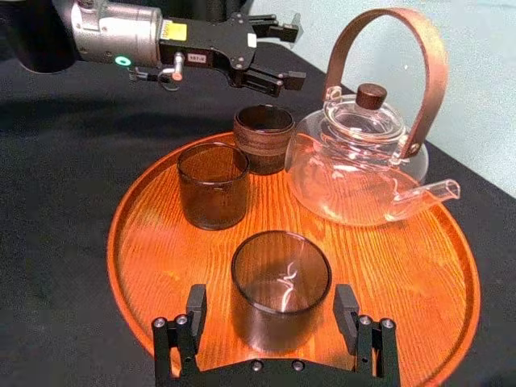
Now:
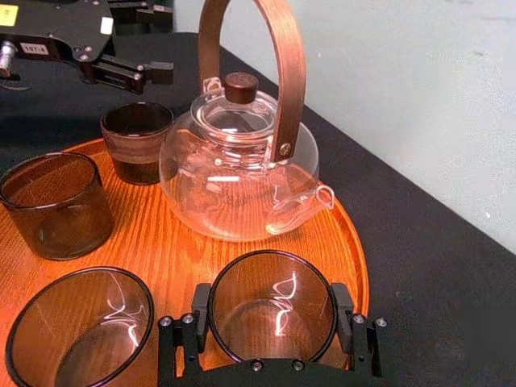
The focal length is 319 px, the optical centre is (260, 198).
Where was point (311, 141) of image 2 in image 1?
hidden
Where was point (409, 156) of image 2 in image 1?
[496, 163]
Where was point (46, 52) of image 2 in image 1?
[204, 61]
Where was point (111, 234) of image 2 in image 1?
[245, 213]
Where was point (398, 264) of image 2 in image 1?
[495, 256]
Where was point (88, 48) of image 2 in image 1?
[241, 59]
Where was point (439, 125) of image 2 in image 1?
out of view
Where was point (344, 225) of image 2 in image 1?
[444, 219]
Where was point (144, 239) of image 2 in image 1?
[273, 219]
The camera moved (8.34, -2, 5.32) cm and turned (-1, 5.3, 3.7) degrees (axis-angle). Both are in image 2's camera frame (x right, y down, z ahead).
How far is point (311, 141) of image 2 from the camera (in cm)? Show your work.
In image 1: hidden, so can't triangulate
Depth by eye ≈ 27.4 cm
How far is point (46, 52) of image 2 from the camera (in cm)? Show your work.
In image 1: (204, 61)
Lens distortion: small
Corrected for the turn = (204, 61) rotated by (1, -5.3, -3.7) degrees = (163, 56)
Shift in x = 163 - 46 = 117 px
Pixels from centre = 163 - 260 = -97 px
Depth = (focal length × move right - pixels from centre × move ahead) / shift = (319 × 8.34 - (-97) × 5.32) / 117 = (2660.46 - (-516.04)) / 117 = 3176.5 / 117 = 27.1 cm
